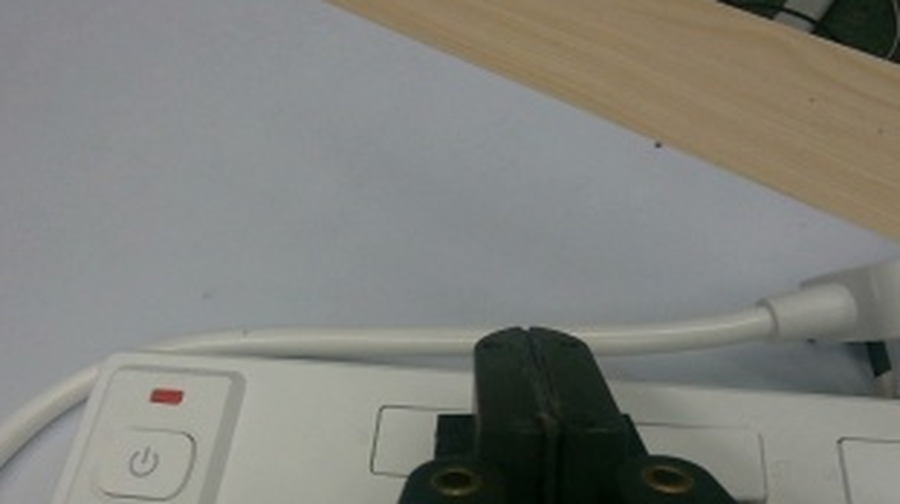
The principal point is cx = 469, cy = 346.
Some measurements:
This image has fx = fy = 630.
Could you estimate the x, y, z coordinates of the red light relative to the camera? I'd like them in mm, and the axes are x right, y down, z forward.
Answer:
(-61, 10, 127)
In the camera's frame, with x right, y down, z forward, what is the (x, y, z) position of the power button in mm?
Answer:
(-63, 21, 121)
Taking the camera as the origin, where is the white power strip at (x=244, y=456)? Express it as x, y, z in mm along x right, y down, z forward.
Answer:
(-43, 21, 122)
